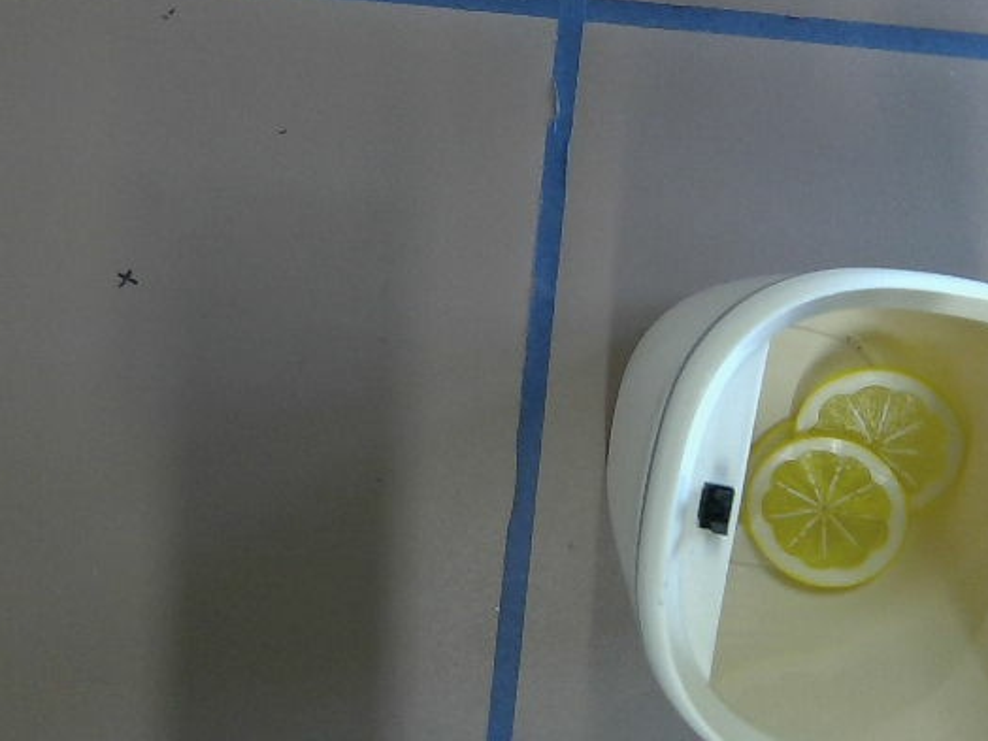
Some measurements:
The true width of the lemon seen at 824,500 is 6.3 cm.
